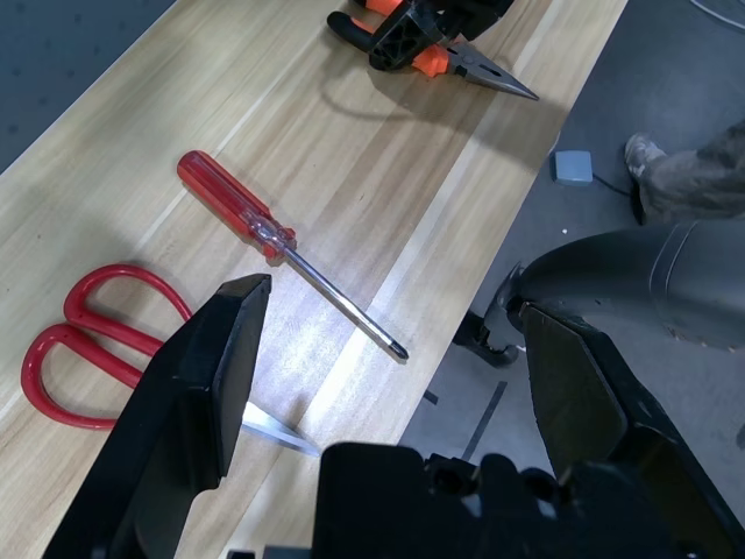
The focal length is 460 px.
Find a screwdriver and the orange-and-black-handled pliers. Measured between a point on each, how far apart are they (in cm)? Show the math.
Screwdriver: pixel (247, 214), depth ≈ 27.1 cm
Orange-and-black-handled pliers: pixel (459, 58), depth ≈ 31.4 cm
Offset in the image plane ≈ 17.7 cm
Depth offset = 31.4 - 27.1 = 4.3 cm
Distance = sqrt(offset in the image plane^2 + depth offset^2) = sqrt(17.7^2 + 4.3^2) = 18.2 cm
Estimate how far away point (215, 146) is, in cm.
30.3
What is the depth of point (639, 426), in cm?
7.7
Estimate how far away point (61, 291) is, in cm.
26.9
